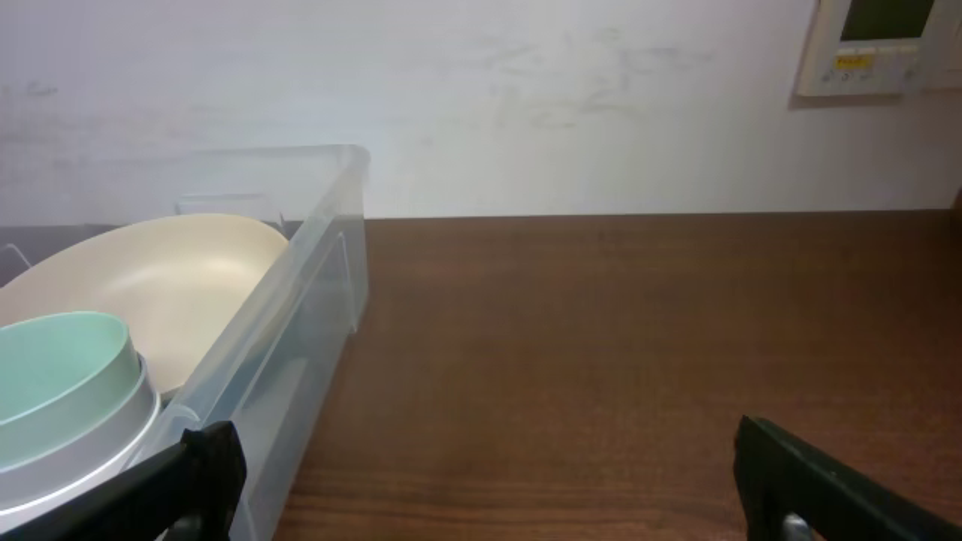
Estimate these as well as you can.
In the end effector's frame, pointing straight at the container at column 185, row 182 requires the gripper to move down.
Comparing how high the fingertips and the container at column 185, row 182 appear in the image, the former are lower.
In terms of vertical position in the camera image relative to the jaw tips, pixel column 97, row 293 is further up.
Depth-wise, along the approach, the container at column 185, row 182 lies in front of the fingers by 0.35 m.
